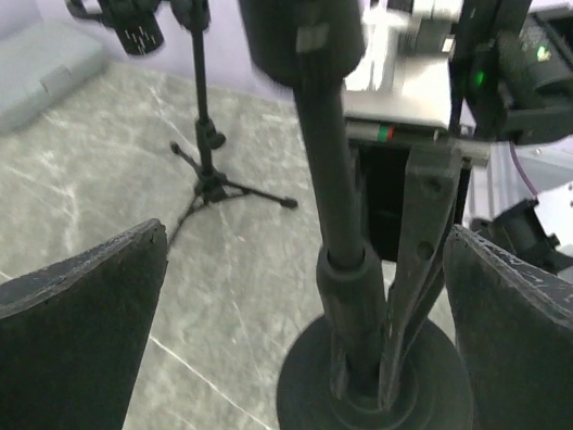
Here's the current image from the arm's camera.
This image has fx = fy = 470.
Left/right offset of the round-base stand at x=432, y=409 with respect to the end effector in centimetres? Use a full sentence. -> The side-to-side move that centers the gripper on the round-base stand at x=432, y=409 is 6.3 centimeters to the right.
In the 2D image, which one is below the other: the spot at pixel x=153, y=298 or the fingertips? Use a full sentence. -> The spot at pixel x=153, y=298 appears below the fingertips in the 2D image.
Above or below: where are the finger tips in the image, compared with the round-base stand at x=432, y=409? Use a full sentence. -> The finger tips appear above the round-base stand at x=432, y=409 in the image.
